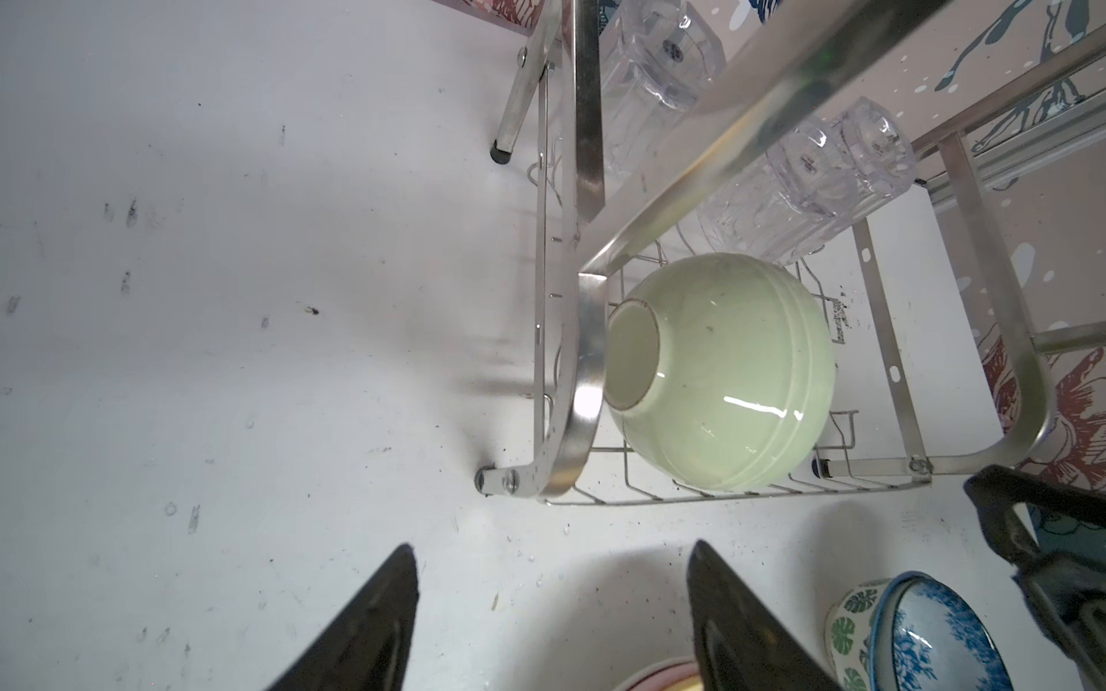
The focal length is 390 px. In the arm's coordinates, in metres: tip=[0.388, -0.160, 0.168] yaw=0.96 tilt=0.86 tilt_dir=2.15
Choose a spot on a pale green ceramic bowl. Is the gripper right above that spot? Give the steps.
Pale green ceramic bowl: pixel (720, 353)
Where the gripper would land: (444, 509)
Offset right in the picture: about 0.081 m
Offset up in the picture: about 0.060 m
Picture right, in the arm's axes = (cos(yaw), sin(yaw)) = (cos(0.96), sin(0.96)) = (0.574, 0.819)
Picture up, in the arm's axes = (-sin(yaw), cos(yaw)) = (-0.819, 0.574)
Move = offset right * picture right + offset up * picture up = 0.081 * (0.574, 0.819) + 0.060 * (-0.819, 0.574) = (-0.003, 0.101) m
Goal = tip + move = (0.388, -0.160) + (-0.003, 0.101) = (0.385, -0.059) m
Length of the move = sqrt((-0.003)^2 + 0.101^2) = 0.101 m
Lined up (within 0.02 m)? 0.101 >= 0.02, so no
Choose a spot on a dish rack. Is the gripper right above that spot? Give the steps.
Dish rack: pixel (815, 46)
Where the gripper would land: (444, 509)
Offset right in the picture: about 0.013 m
Offset up in the picture: about 0.075 m
Picture right, in the arm's axes = (cos(yaw), sin(yaw)) = (cos(0.96), sin(0.96)) = (0.574, 0.819)
Picture up, in the arm's axes = (-sin(yaw), cos(yaw)) = (-0.819, 0.574)
Move = offset right * picture right + offset up * picture up = 0.013 * (0.574, 0.819) + 0.075 * (-0.819, 0.574) = (-0.054, 0.054) m
Goal = tip + move = (0.388, -0.160) + (-0.054, 0.054) = (0.334, -0.106) m
Length of the move = sqrt((-0.054)^2 + 0.054^2) = 0.076 m
Lined up (within 0.02 m)? 0.076 >= 0.02, so no
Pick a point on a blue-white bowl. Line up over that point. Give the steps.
Blue-white bowl: pixel (939, 641)
Where the gripper would land: (444, 509)
Offset right in the picture: about 0.372 m
Offset up in the picture: about -0.101 m
Picture right, in the arm's axes = (cos(yaw), sin(yaw)) = (cos(0.96), sin(0.96)) = (0.574, 0.819)
Picture up, in the arm's axes = (-sin(yaw), cos(yaw)) = (-0.819, 0.574)
Move = offset right * picture right + offset up * picture up = 0.372 * (0.574, 0.819) + (-0.101) * (-0.819, 0.574) = (0.296, 0.247) m
Goal = tip + move = (0.388, -0.160) + (0.296, 0.247) = (0.684, 0.087) m
Length of the move = sqrt(0.296^2 + 0.247^2) = 0.386 m
Already lined up (within 0.02 m)? 0.386 >= 0.02, so no
